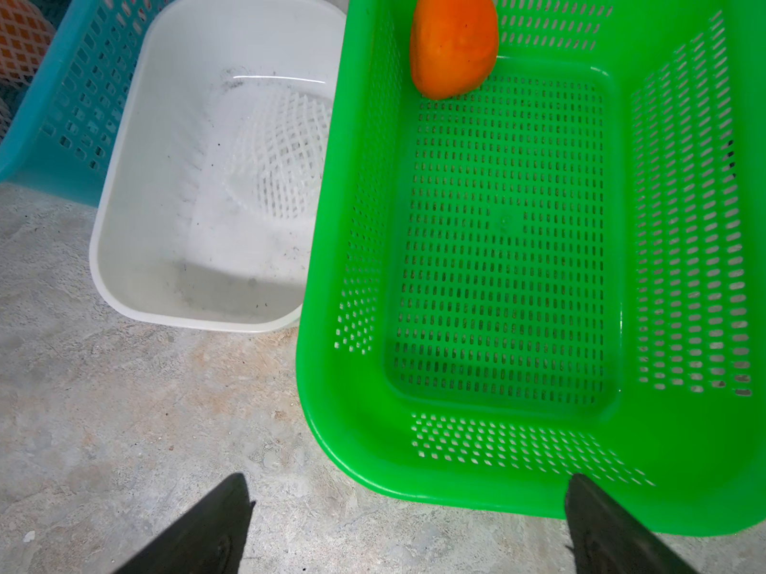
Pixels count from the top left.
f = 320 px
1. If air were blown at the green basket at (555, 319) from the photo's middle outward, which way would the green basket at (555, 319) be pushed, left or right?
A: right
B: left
A
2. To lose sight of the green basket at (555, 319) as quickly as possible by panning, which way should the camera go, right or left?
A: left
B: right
A
